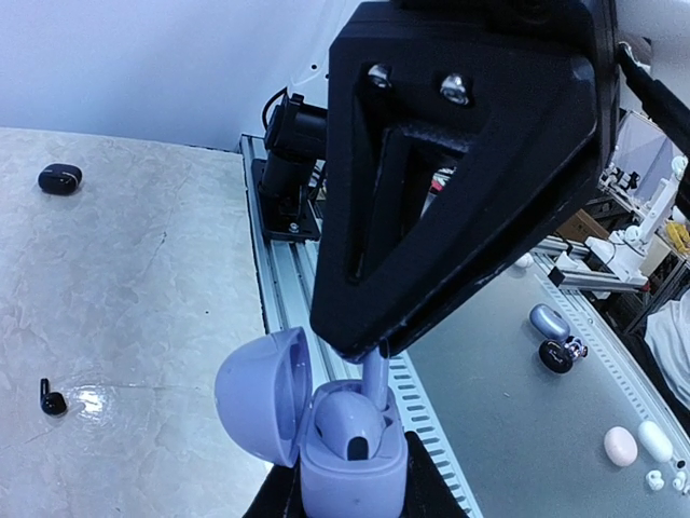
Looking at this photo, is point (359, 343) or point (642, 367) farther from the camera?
point (642, 367)

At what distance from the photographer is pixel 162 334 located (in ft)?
0.896

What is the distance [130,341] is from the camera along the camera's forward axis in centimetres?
25.5

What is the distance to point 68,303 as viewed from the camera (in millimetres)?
254

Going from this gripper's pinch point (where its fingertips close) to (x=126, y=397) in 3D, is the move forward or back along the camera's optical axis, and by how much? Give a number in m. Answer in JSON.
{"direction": "forward", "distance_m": 0.125}

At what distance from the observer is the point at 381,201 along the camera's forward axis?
0.095 m

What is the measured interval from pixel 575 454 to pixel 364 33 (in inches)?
16.15

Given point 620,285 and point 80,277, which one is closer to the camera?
point 80,277

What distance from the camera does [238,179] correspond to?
51.3 centimetres

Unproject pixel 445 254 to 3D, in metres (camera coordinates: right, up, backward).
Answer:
(0.019, 0.001, -0.072)

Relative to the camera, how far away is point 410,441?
78mm

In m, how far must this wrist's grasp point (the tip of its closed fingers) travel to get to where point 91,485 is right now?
0.187

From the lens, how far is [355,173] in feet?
0.288

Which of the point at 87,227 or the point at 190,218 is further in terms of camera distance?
the point at 190,218

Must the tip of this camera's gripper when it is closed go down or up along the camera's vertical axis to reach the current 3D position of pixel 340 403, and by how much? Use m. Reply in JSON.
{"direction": "up", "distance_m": 0.024}

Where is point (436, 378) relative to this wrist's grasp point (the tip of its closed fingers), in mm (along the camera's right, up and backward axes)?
(83, -60, -244)

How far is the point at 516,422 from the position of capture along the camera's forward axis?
32.3 cm

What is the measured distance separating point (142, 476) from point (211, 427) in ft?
0.197

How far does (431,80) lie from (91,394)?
26.8cm

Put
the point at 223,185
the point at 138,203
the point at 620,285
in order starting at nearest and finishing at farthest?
1. the point at 138,203
2. the point at 223,185
3. the point at 620,285

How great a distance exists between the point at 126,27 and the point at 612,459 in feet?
2.898

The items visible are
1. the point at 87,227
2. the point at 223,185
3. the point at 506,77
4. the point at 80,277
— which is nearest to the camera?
the point at 506,77

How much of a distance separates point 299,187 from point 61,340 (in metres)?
0.328

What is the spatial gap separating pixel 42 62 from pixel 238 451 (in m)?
0.666

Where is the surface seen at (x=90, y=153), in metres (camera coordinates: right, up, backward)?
(-0.360, 0.149, -0.438)

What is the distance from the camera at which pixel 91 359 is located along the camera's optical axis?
22.8cm

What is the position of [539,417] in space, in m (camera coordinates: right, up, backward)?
(0.200, -0.162, -0.336)
